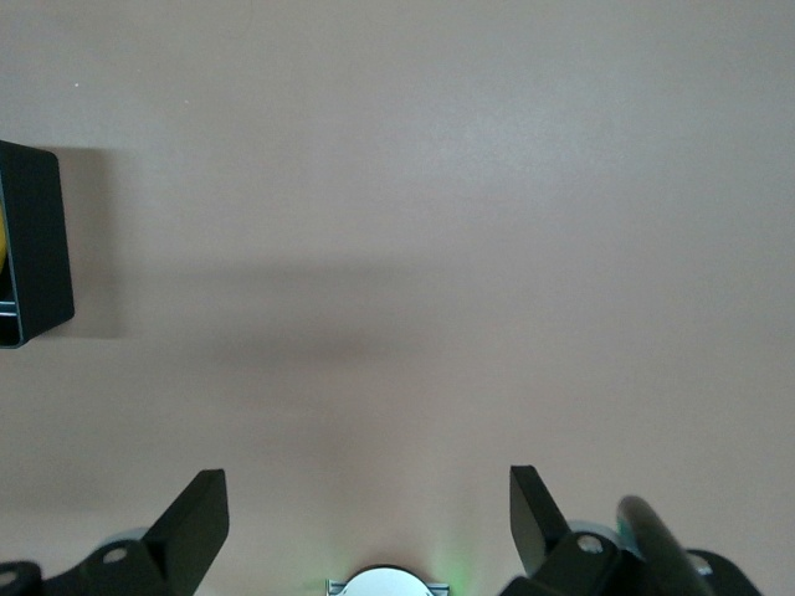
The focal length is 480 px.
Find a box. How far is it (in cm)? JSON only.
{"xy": [36, 242], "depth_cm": 56.4}
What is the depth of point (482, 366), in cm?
64.5
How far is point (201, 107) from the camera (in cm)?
59.1
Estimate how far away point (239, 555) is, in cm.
72.6
